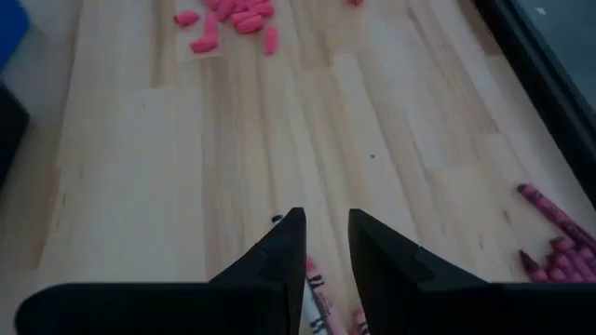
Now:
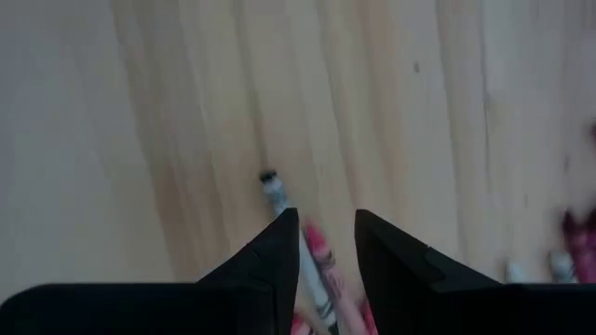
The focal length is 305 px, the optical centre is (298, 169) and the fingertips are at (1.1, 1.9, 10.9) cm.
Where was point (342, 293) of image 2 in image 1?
[330, 310]
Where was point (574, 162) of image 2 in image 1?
[511, 212]
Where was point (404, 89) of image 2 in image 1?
[365, 168]
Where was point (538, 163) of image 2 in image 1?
[480, 213]
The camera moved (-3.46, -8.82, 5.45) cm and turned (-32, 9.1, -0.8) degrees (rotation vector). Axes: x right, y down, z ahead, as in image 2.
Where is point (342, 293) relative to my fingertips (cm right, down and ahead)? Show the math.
Match in image 1: (330, 310)
Lens distortion: small
With the camera's turn undone = (330, 310) rotated by (32, -9.1, 0.8) degrees = (279, 130)
Disparity in y = 130 - 293 = -163 px
Pixels from centre = 130 - 169 = -39 px
Depth = (focal length × move down - pixels from centre × move ahead) / disparity = (305 × (-8.82) - (-39) × 5.45) / (-163) = (-2690.1 - (-212.55)) / (-163) = -2477.55 / (-163) = 15.2 cm
Right of the camera = (x - centre x) × depth / focal length = (342 - 298) × 15.2 / 305 = 2.2 cm
Down from the camera = (y - centre y) × depth / focal length = (293 - 169) × 15.2 / 305 = 6.2 cm
From the fingertips = (right, down, depth) - fingertips = (2.2, 6.2, 15.2) - (1.1, 1.9, 10.9) = (1.1, 4.3, 4.3) cm
Is that point where the fingertips would close? no
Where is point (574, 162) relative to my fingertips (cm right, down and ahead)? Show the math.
Match in image 1: (511, 212)
Lens distortion: small
With the camera's turn undone = (511, 212) rotated by (32, -9.1, 0.8) degrees = (458, 40)
Disparity in y = 40 - 162 = -122 px
Pixels from centre = 40 - 169 = -129 px
Depth = (focal length × move down - pixels from centre × move ahead) / disparity = (305 × (-8.82) - (-129) × 5.45) / (-122) = (-2690.1 - (-703.05)) / (-122) = -1987.05 / (-122) = 16.3 cm
Right of the camera ≈ 14.9 cm
Down from the camera ≈ -0.4 cm
From the fingertips = (right, down, depth) - fingertips = (14.9, -0.4, 16.3) - (1.1, 1.9, 10.9) = (13.8, -2.3, 5.4) cm
Is that point where the fingertips would close? no
